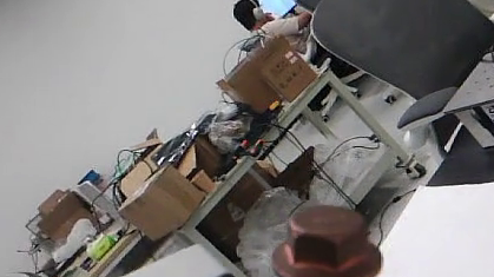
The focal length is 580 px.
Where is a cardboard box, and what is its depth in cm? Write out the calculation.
Location: (164, 204)
Edge pixels: (138, 228), (187, 179)
Size in the image = √((187 - 138)² + (228 - 179)²) = 69 px
Actual size ≈ 27.0 cm
Depth = focal length × actual size / size in the image = 580 × 27.0 / 69 = 227.0 cm
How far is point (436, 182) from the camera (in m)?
0.892
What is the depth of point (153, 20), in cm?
385.7
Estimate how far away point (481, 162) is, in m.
0.839
